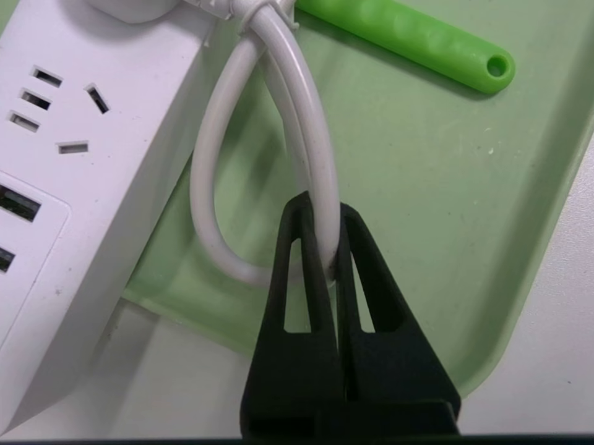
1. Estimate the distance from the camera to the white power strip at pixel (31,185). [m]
0.101 m.
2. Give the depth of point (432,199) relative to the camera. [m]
0.130 m.
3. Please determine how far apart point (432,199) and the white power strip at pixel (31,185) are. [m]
0.116 m.
